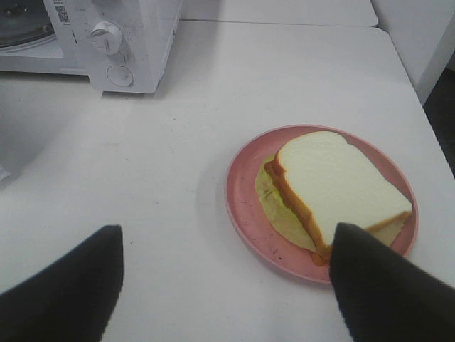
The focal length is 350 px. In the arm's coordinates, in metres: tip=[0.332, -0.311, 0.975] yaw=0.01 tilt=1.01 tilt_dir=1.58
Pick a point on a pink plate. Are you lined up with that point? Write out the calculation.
Pink plate: at (246, 206)
Spot straight below the gripper: below the picture
Error right in the picture ≈ 0.032 m
Error up in the picture ≈ 0.154 m
Picture right, in the arm's axes = (cos(yaw), sin(yaw)) = (cos(0.01), sin(0.01)) = (1.000, 0.010)
Picture up, in the arm's axes = (-sin(yaw), cos(yaw)) = (-0.010, 1.000)
Move = error right * picture right + error up * picture up = 0.032 * (1.000, 0.010) + 0.154 * (-0.010, 1.000) = (0.030, 0.154) m
New position = tip + move = (0.332, -0.311) + (0.030, 0.154) = (0.362, -0.157) m
Length of the move = sqrt(0.030^2 + 0.154^2) = 0.157 m
Lined up (within 0.02 m)? 0.157 >= 0.02, so no
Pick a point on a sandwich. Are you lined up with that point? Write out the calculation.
Sandwich: at (338, 189)
Spot straight below the gripper: below the picture
Error right in the picture ≈ 0.123 m
Error up in the picture ≈ 0.149 m
Picture right, in the arm's axes = (cos(yaw), sin(yaw)) = (cos(0.01), sin(0.01)) = (1.000, 0.010)
Picture up, in the arm's axes = (-sin(yaw), cos(yaw)) = (-0.010, 1.000)
Move = error right * picture right + error up * picture up = 0.123 * (1.000, 0.010) + 0.149 * (-0.010, 1.000) = (0.122, 0.150) m
New position = tip + move = (0.332, -0.311) + (0.122, 0.150) = (0.454, -0.161) m
Length of the move = sqrt(0.122^2 + 0.150^2) = 0.193 m
Lined up (within 0.02 m)? 0.193 >= 0.02, so no
